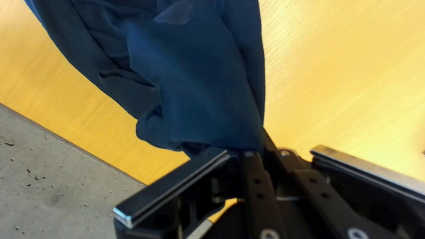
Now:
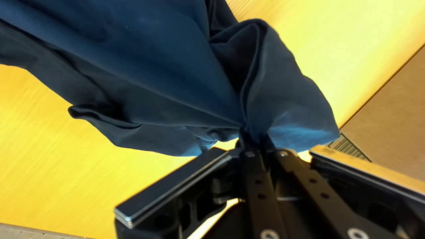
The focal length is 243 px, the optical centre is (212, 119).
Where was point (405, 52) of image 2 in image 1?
out of view
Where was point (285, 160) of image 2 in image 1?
on the gripper
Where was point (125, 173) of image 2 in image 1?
hidden
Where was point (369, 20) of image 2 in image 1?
out of view
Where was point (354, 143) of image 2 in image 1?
out of view
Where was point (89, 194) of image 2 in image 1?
hidden
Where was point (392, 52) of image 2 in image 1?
out of view
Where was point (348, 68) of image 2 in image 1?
out of view
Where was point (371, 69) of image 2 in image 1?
out of view
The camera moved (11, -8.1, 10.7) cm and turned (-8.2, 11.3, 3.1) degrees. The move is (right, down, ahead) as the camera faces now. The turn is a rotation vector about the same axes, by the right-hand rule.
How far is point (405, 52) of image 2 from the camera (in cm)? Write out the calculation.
Same point in image 1: out of view, so can't triangulate
Depth: about 38.4 cm
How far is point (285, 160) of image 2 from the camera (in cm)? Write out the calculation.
Same point in image 1: it moves with the camera, so can't triangulate
Depth: about 12.2 cm
